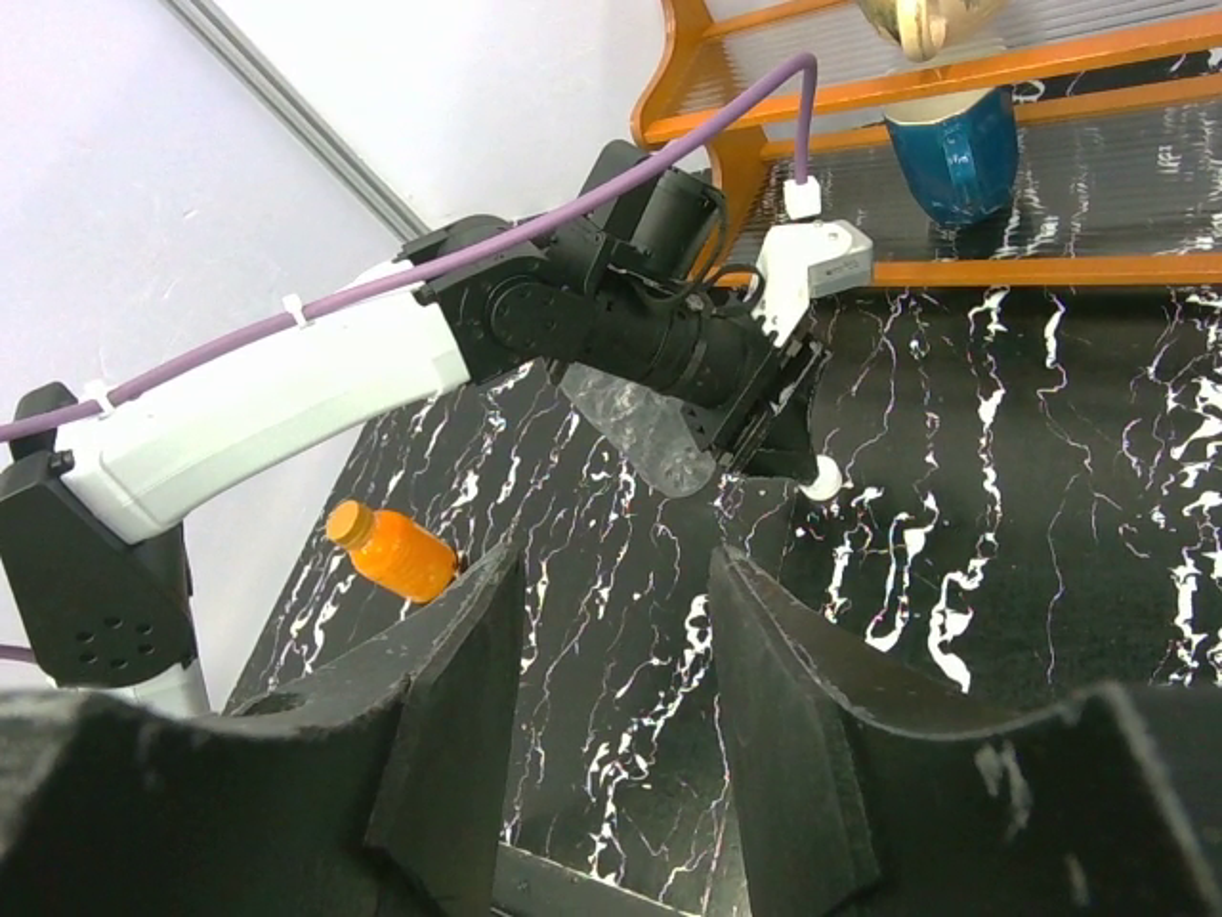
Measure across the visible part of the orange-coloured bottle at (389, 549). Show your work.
Actual size ≈ 6.2 cm
Endpoints: (371, 577), (410, 519)
Apparent size = sqrt((410 - 371)^2 + (577 - 519)^2) = 70 px
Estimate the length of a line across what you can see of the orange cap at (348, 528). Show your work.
Actual size ≈ 3.9 cm
Endpoints: (340, 545), (360, 504)
Apparent size = sqrt((360 - 340)^2 + (545 - 504)^2) = 46 px
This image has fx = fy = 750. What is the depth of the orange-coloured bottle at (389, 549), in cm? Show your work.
Depth = focal length * actual size / apparent size = 750 * 6.2 / 70 = 66.4 cm
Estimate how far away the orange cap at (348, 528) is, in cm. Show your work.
Depth = focal length * actual size / apparent size = 750 * 3.9 / 46 = 63.6 cm
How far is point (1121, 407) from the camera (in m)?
0.465
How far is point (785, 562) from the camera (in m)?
0.534
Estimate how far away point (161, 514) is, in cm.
34.6
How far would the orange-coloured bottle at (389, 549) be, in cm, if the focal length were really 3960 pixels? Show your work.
Depth = focal length * actual size / apparent size = 3960 * 6.2 / 70 = 350.7 cm
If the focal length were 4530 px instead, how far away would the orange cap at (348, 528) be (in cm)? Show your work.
Depth = focal length * actual size / apparent size = 4530 * 3.9 / 46 = 384.1 cm
